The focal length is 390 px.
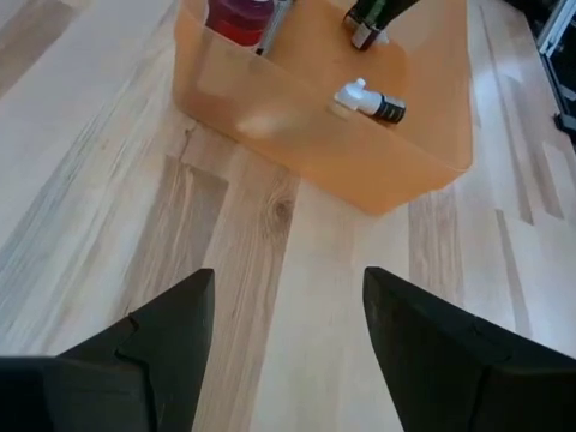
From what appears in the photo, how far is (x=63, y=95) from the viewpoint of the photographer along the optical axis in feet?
0.696

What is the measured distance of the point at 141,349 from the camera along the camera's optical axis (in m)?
0.061

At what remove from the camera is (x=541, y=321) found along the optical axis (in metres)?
0.298

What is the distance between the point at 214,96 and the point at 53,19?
4.77 inches

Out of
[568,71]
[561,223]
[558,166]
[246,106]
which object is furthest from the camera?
[568,71]

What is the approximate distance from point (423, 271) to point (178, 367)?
227 mm

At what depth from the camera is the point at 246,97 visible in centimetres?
21.8

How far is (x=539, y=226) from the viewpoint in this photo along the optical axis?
0.361 meters

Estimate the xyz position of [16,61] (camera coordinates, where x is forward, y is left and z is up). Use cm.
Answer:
(20.9, 15.6, 8.8)

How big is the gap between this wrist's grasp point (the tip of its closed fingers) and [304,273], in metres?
0.118

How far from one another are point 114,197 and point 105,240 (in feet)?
0.084

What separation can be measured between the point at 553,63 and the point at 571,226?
0.467 meters

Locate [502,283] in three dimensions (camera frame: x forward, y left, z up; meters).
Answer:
(0.300, -0.158, -0.050)

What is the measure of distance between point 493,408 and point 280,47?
31.9 cm

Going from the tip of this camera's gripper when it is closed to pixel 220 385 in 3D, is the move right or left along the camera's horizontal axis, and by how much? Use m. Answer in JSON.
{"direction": "left", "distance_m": 0.033}

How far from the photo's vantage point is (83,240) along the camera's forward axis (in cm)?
17.9

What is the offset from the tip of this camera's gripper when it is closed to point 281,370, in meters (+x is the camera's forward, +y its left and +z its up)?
(0.082, 0.005, -0.056)

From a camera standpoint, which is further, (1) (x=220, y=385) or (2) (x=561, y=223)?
(2) (x=561, y=223)

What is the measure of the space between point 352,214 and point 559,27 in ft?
1.844

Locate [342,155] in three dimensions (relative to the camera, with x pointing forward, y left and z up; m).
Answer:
(0.234, -0.032, 0.036)

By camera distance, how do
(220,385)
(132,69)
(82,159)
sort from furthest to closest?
1. (132,69)
2. (82,159)
3. (220,385)

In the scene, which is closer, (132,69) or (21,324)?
(21,324)

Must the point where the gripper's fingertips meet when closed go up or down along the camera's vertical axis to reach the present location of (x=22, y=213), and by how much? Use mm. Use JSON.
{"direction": "up", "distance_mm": 22}

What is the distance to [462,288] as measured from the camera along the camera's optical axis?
0.279 m

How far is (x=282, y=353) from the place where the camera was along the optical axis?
0.647ft

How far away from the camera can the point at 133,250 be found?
0.188 m

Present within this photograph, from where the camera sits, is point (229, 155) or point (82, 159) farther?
point (229, 155)
